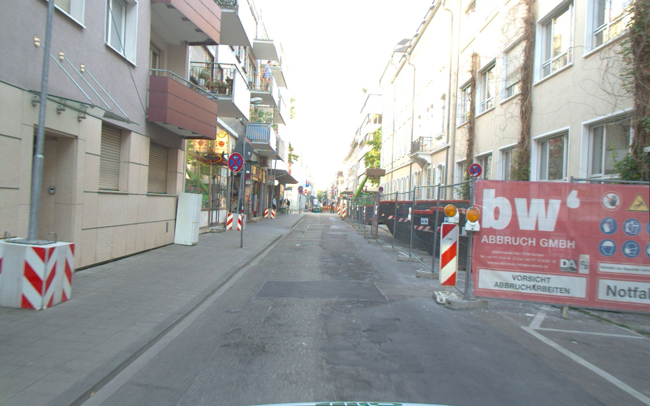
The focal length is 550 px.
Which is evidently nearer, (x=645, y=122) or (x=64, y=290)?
(x=64, y=290)

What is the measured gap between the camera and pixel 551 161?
19.7 metres

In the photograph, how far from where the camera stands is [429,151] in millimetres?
37381

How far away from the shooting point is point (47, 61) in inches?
333

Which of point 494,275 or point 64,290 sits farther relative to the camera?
point 494,275

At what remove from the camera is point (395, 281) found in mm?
11865

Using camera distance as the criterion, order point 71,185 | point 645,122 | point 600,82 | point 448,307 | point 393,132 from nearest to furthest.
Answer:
point 448,307 → point 71,185 → point 645,122 → point 600,82 → point 393,132

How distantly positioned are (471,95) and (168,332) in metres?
22.8

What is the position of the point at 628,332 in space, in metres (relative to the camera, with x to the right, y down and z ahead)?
(4.32, 1.82, 7.91)

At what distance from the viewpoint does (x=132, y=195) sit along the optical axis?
12.5 metres

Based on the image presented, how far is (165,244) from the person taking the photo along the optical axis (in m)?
15.2

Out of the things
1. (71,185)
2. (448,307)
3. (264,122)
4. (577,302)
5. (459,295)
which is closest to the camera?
(577,302)

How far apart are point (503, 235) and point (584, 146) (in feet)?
27.6

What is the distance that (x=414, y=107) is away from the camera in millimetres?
43029

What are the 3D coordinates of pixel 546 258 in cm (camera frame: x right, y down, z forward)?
(330, 86, 834)

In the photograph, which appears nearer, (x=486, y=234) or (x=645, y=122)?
(x=486, y=234)

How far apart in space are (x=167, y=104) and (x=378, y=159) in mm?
58711

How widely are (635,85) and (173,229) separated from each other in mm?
12529

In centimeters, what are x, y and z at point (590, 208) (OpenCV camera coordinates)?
(389, 12, 816)

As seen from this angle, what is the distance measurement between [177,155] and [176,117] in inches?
112

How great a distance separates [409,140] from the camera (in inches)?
1821

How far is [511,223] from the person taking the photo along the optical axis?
27.8 ft

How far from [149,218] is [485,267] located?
8689 mm
